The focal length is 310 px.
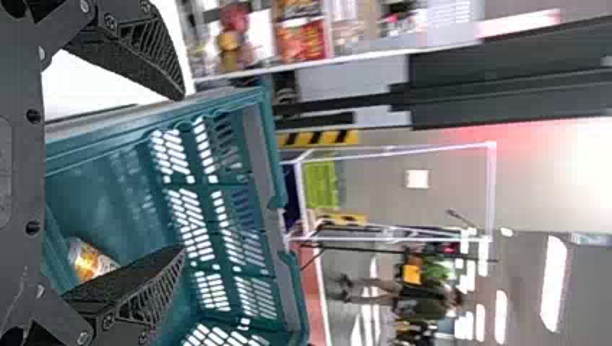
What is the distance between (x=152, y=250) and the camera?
541 mm

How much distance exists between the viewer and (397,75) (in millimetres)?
1930

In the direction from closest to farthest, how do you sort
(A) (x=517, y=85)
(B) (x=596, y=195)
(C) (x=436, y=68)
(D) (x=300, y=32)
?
(A) (x=517, y=85) < (C) (x=436, y=68) < (D) (x=300, y=32) < (B) (x=596, y=195)

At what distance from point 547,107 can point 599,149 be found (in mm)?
876

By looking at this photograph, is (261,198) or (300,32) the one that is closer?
(261,198)

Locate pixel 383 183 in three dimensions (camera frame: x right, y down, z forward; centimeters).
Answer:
(54.2, 8.5, 220.1)

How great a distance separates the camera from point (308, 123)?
168.4cm

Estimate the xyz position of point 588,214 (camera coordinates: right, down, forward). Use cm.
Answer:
(164.1, 24.7, 180.0)

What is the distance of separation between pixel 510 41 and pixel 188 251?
130.4cm

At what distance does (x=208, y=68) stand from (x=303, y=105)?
491 millimetres

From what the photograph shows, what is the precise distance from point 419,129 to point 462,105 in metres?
0.207

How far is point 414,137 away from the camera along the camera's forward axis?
2027 millimetres

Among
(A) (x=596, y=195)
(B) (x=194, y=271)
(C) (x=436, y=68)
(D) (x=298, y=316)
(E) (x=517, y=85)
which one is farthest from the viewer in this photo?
(A) (x=596, y=195)

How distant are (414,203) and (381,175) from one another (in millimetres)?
302

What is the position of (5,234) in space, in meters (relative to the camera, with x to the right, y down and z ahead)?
(-0.078, 0.016, 0.080)

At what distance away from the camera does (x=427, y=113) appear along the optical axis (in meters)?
1.292

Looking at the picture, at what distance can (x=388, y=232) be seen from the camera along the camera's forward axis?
88.12 inches

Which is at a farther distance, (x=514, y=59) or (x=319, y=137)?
(x=319, y=137)

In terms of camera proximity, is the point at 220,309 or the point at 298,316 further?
the point at 220,309

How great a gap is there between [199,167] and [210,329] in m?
0.324

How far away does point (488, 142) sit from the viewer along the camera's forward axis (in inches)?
73.37

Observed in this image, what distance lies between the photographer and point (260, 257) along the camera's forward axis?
1.708ft

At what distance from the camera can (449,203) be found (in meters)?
2.077
